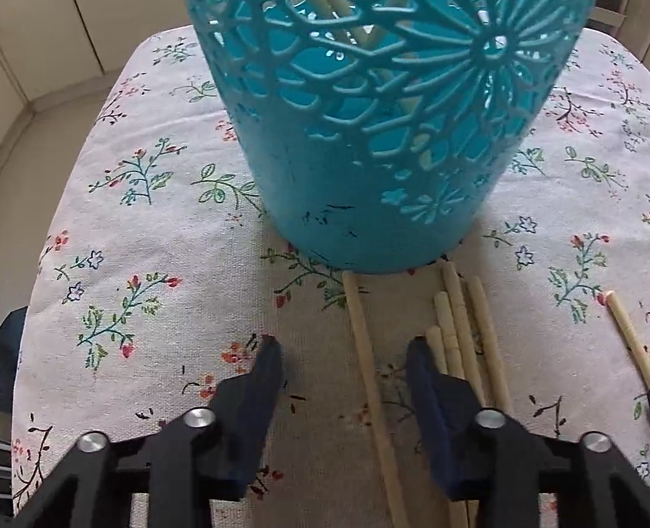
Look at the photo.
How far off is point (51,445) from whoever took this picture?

108 millimeters

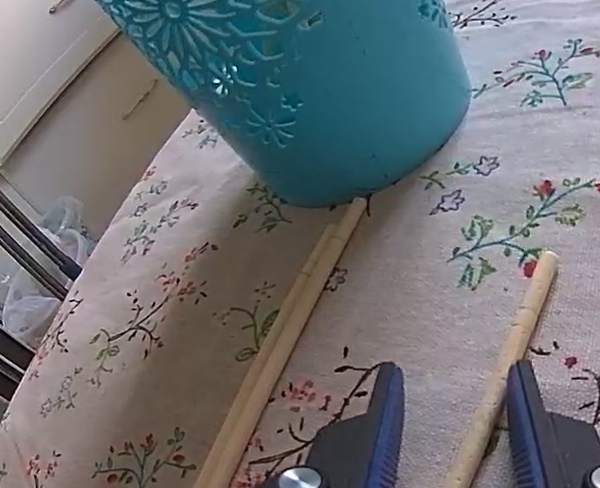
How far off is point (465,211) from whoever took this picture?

168 millimeters

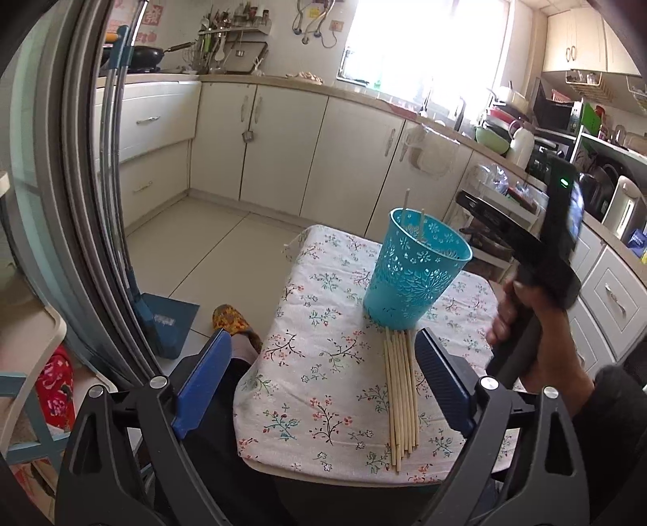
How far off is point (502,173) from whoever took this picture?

832 millimeters

